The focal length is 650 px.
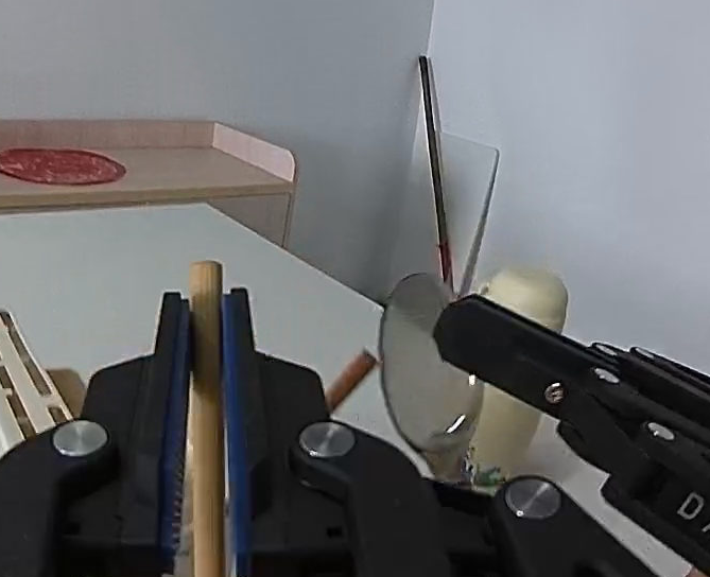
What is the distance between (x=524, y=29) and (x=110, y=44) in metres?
1.313

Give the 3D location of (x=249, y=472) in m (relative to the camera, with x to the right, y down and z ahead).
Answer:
(-0.013, 0.025, 0.084)

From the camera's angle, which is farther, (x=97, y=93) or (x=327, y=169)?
(x=327, y=169)

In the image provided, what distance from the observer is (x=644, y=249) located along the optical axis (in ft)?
6.028

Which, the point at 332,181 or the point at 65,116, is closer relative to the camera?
the point at 65,116

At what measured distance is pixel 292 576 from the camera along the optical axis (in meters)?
0.076

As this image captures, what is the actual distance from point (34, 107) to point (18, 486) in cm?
167.1

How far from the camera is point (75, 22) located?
144.8 cm

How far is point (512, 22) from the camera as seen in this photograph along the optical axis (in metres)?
2.013

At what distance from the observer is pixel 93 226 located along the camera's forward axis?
40.48 inches

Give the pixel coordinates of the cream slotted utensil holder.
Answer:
(9, 372)

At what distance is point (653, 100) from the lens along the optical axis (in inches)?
68.37

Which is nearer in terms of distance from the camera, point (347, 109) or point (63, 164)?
point (63, 164)

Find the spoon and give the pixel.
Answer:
(410, 349)

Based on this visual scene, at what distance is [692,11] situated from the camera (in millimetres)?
1581

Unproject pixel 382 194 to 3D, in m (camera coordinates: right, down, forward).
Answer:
(0.103, -0.340, 2.389)

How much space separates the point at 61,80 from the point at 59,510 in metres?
1.681

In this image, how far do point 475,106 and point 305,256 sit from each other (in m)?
0.787

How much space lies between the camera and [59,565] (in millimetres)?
65
